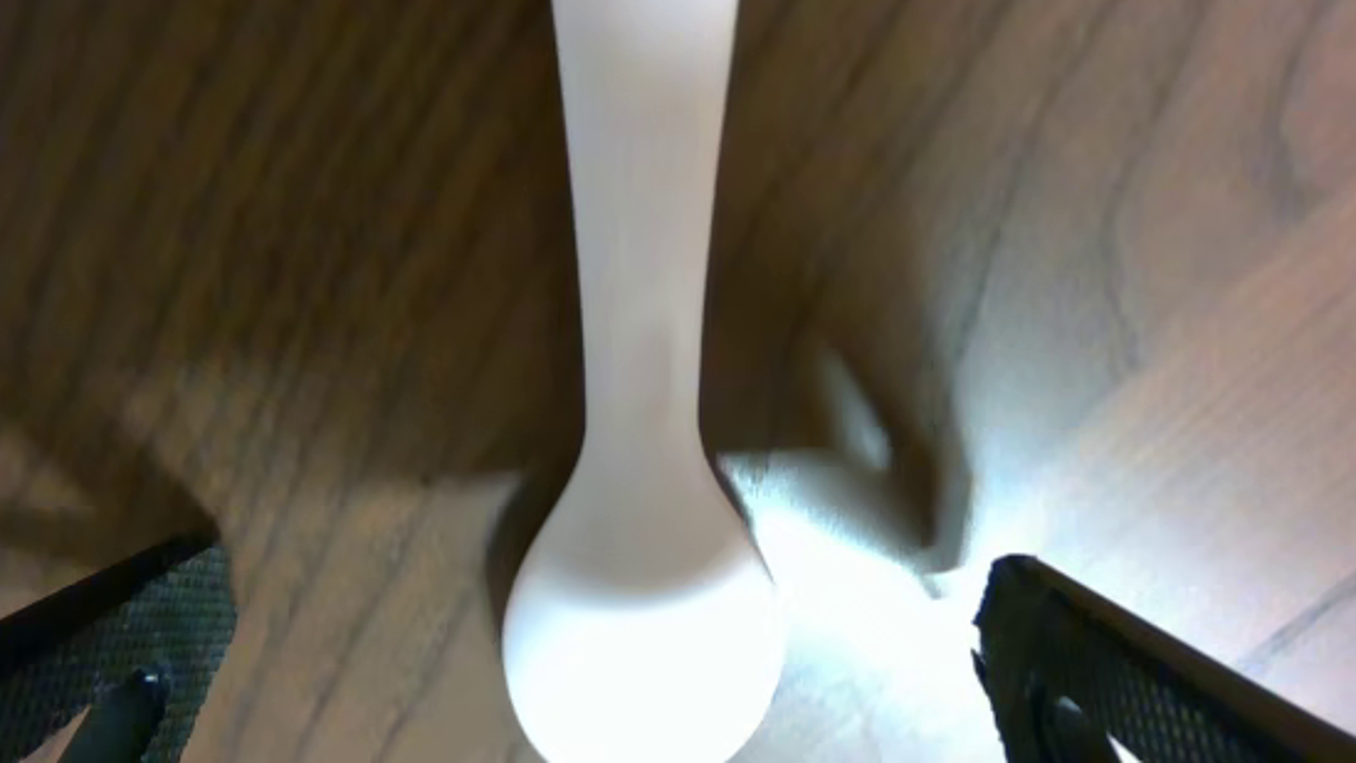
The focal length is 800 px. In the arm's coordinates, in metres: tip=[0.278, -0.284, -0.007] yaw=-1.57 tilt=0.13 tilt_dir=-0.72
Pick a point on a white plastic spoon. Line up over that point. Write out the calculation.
White plastic spoon: pixel (645, 628)
Spot straight below the gripper: (596, 609)
Gap right in the picture ≈ 0.005 m
Gap up in the picture ≈ 0.001 m
Picture right, in the arm's axes = (cos(yaw), sin(yaw)) = (cos(-1.57), sin(-1.57)) = (0.001, -1.000)
Picture up, in the arm's axes = (-sin(yaw), cos(yaw)) = (1.000, 0.001)
Move = gap right · picture right + gap up · picture up = 0.005 · (0.001, -1.000) + 0.001 · (1.000, 0.001) = (0.001, -0.005) m
Goal = tip + move = (0.278, -0.284) + (0.001, -0.005) = (0.279, -0.289) m
Length of the move = √(0.001² + (-0.005)²) = 0.005 m
Already lined up (within 0.02 m)? 0.005 < 0.02, so yes
